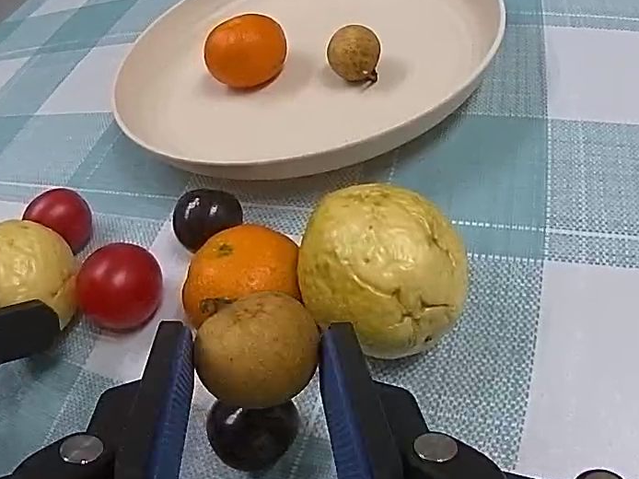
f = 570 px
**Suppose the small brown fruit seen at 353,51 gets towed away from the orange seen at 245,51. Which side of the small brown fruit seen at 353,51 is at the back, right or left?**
left

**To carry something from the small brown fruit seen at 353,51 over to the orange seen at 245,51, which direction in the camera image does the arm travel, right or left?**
left

